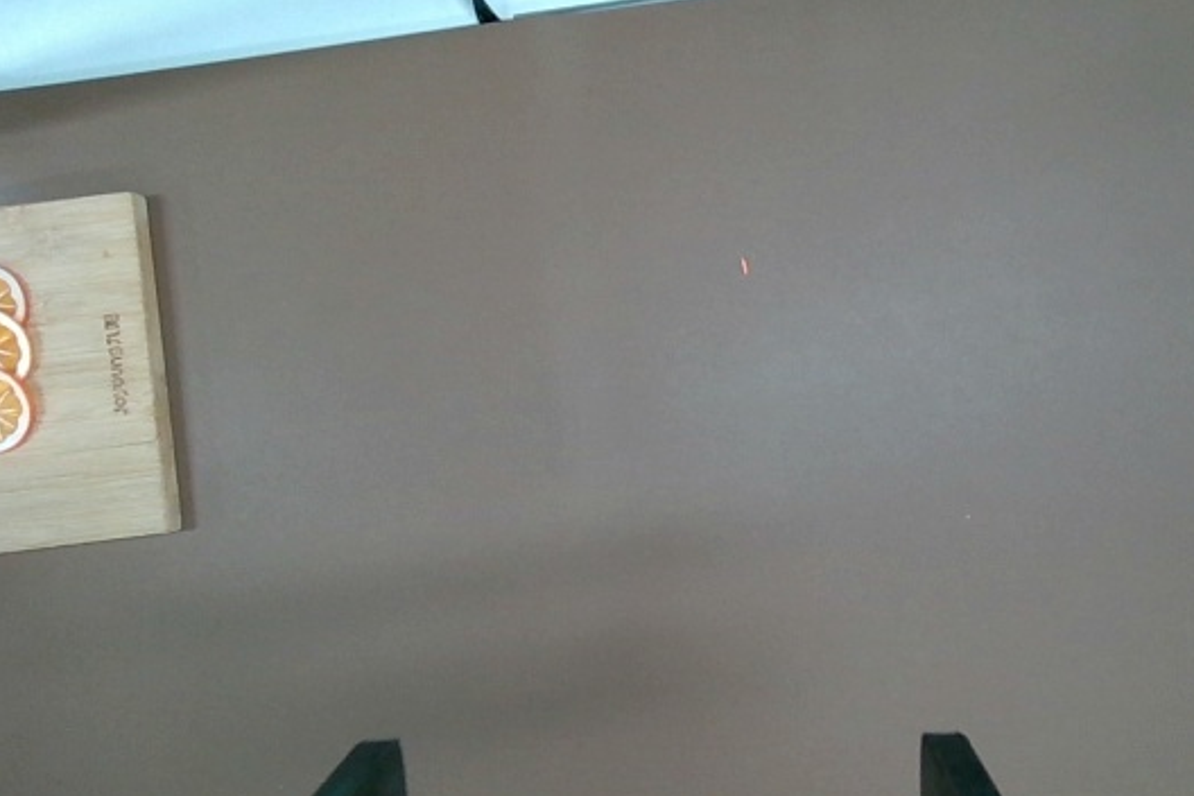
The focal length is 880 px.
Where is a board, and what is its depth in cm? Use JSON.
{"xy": [87, 476], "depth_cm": 59.3}
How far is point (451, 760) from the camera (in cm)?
60.2
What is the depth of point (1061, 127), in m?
0.595
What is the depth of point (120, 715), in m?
0.608
